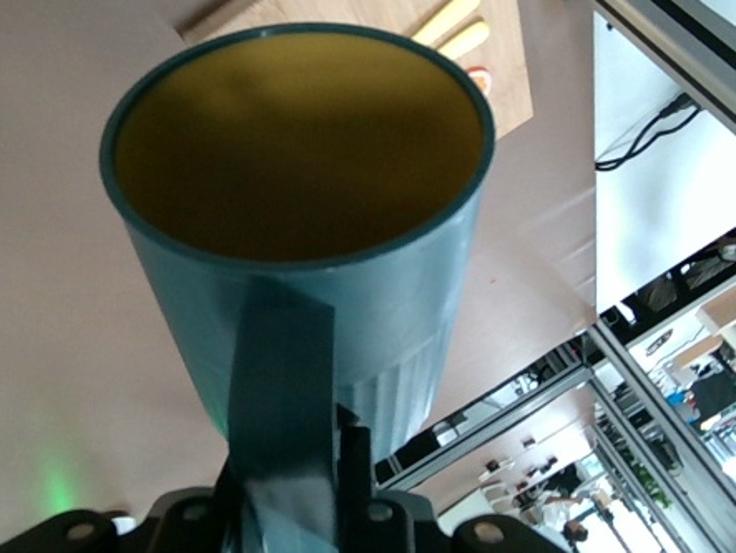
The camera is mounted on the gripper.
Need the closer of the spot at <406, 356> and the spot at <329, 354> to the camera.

the spot at <329, 354>

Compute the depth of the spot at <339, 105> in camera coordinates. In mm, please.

160 millimeters

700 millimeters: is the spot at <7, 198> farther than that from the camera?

no

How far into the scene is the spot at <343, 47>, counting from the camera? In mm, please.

150 millimeters

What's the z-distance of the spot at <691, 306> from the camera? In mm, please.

2208 millimeters

